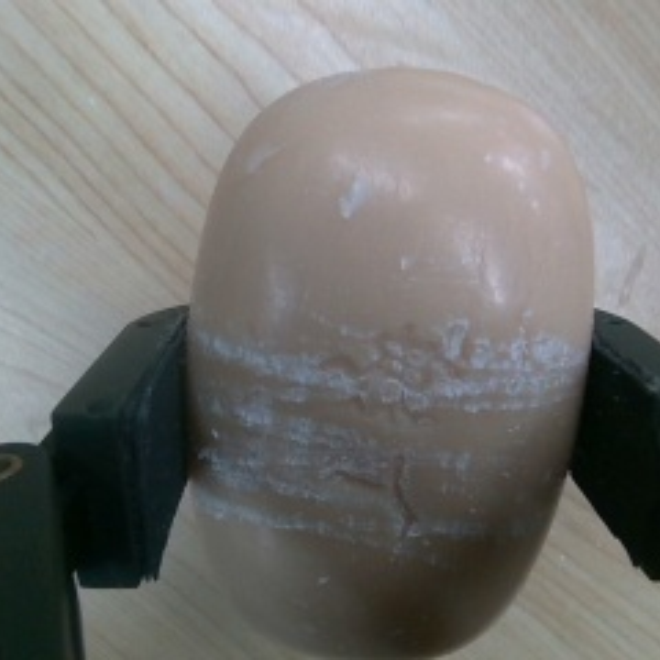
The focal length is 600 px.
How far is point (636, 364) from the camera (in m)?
0.081
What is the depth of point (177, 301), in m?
0.137
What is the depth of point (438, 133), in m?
0.073
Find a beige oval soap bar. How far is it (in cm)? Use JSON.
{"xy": [391, 325], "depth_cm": 7.4}
